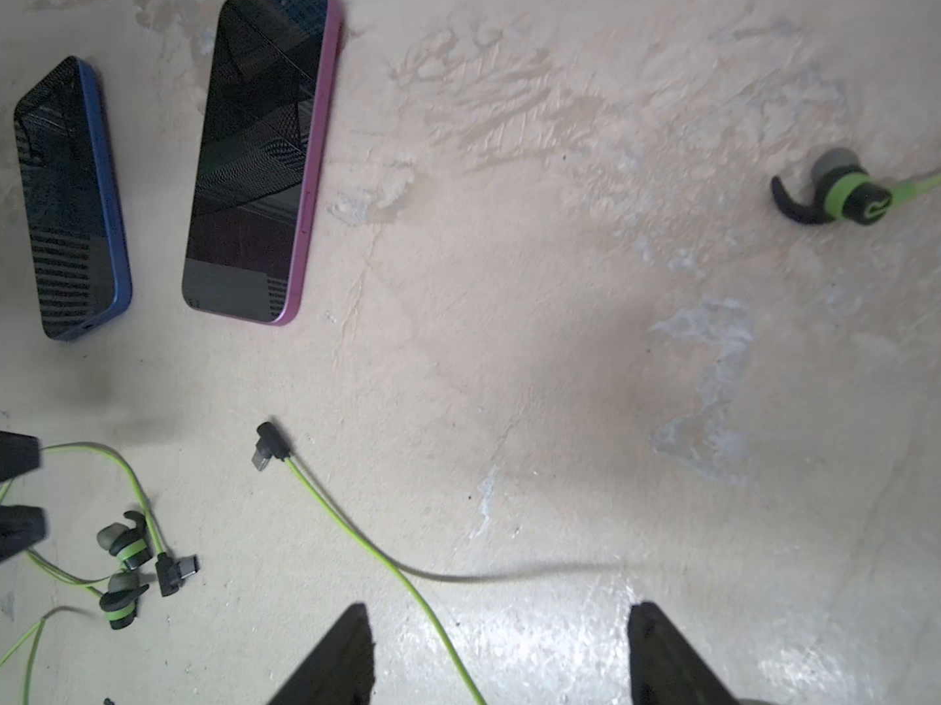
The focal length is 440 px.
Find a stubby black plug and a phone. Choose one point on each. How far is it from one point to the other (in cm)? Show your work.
Stubby black plug: at (271, 445), depth ≈ 20.8 cm
Phone: at (61, 130), depth ≈ 26.7 cm
Difference across the image ≈ 23.3 cm
Depth difference = 26.7 - 20.8 = 5.9 cm
Distance = sqrt(difference across the image^2 + depth difference^2) = sqrt(23.3^2 + 5.9^2) = 24.0 cm
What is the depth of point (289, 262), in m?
0.210
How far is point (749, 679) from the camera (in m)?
0.146
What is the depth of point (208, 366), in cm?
23.3
